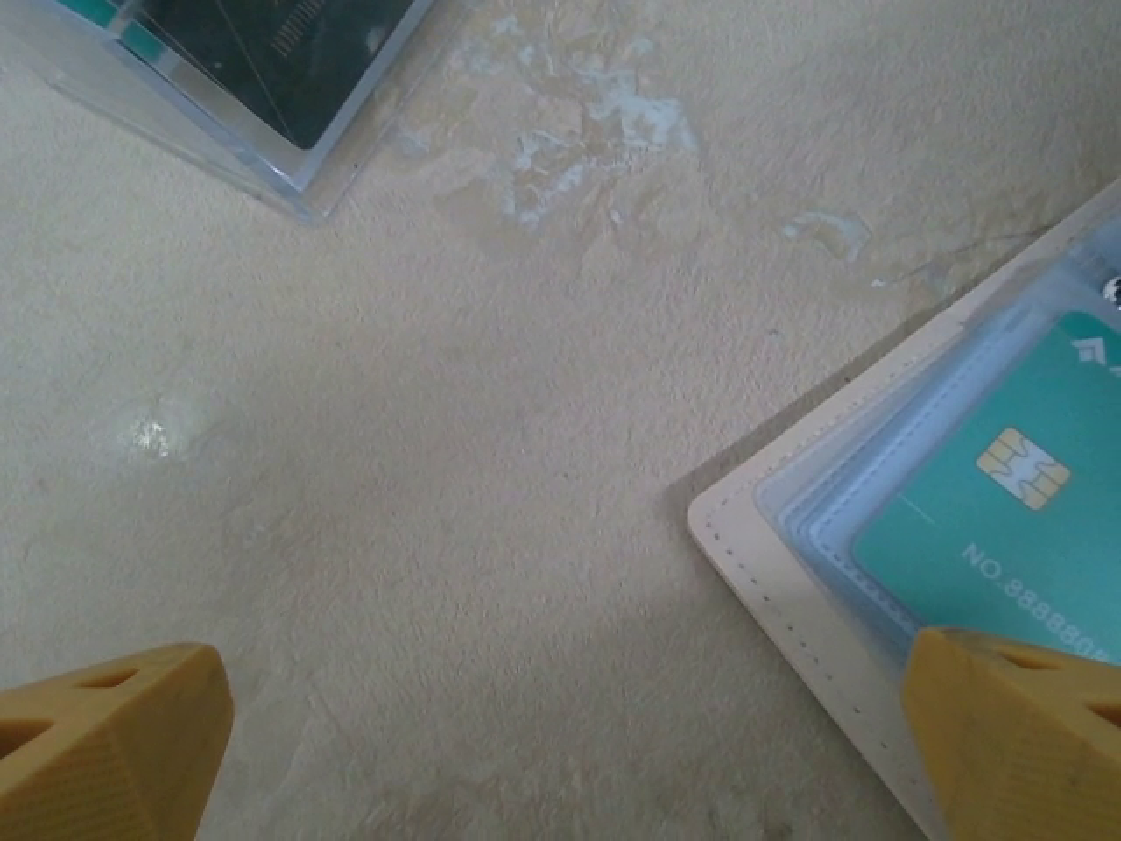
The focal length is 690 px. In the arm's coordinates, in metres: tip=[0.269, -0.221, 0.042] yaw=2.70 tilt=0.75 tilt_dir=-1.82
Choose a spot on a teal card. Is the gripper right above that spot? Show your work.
Teal card: at (994, 542)
Where the gripper would land: (585, 653)
Error right in the image ~ 0.064 m
Error up in the image ~ 0.017 m
Image right, in the arm's axes = (cos(yaw), sin(yaw)) = (cos(2.70), sin(2.70)) = (-0.904, 0.427)
Image up, in the arm's axes = (-sin(yaw), cos(yaw)) = (-0.427, -0.904)
Move = error right * image right + error up * image up = 0.064 * (-0.904, 0.427) + 0.017 * (-0.427, -0.904) = (-0.065, 0.012) m
Goal = tip + move = (0.269, -0.221) + (-0.065, 0.012) = (0.204, -0.209) m
Length of the move = sqrt((-0.065)**2 + 0.012**2) = 0.066 m
Lined up (within 0.02 m)? 0.066 >= 0.02, so no
